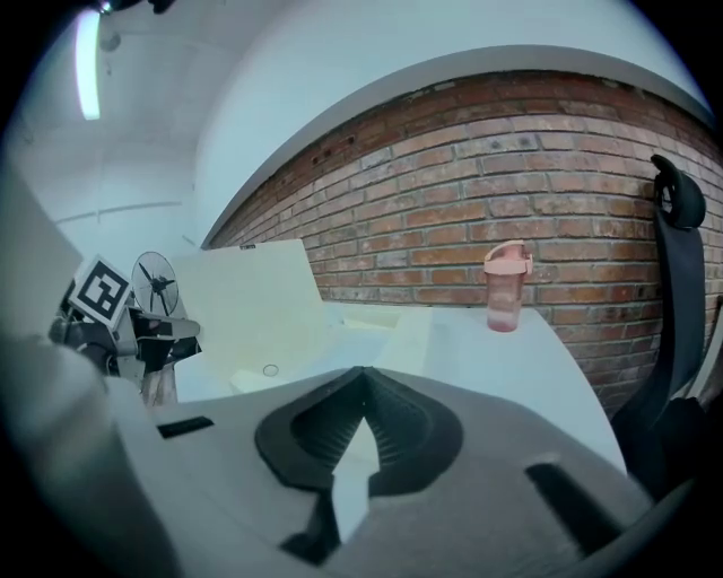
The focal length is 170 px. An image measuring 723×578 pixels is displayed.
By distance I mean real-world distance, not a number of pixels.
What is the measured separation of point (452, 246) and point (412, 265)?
0.130 meters

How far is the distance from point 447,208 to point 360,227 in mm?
289

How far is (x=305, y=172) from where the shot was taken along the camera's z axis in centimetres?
65.8

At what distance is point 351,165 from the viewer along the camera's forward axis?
53.8 centimetres

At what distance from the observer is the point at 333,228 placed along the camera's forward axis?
0.643 metres

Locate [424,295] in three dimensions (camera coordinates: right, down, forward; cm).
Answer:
(18.6, 3.6, 51.2)

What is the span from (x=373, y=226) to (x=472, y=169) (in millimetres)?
342

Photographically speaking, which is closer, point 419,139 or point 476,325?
point 476,325

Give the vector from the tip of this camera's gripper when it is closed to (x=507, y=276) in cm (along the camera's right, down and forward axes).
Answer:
(27.8, -6.7, 16.0)

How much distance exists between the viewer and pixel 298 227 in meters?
0.751

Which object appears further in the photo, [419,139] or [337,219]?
[337,219]

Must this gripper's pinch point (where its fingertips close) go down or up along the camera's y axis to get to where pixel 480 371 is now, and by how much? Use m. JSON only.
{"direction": "down", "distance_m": 0.085}

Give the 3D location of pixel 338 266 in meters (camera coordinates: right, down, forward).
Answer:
(-0.103, -0.066, 0.672)

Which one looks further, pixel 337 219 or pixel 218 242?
pixel 218 242

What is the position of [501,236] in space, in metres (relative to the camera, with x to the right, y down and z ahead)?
(0.353, -0.122, 0.362)

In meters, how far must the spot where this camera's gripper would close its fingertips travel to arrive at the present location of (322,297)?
0.679

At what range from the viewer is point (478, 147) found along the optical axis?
0.329 meters

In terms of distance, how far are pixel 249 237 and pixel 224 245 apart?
0.710 metres

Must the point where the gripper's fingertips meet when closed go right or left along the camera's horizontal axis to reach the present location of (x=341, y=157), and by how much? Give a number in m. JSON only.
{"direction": "left", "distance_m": 0.078}

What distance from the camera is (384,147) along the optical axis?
463mm

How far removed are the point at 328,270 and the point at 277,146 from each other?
0.565 metres

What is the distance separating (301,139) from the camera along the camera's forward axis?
51.3cm

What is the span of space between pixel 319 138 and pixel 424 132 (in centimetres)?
40.4

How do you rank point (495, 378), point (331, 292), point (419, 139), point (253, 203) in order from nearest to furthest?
point (495, 378) → point (419, 139) → point (331, 292) → point (253, 203)

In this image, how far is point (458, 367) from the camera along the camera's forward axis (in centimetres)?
24.2

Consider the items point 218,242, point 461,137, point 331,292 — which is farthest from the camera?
point 218,242

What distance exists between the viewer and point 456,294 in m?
0.457
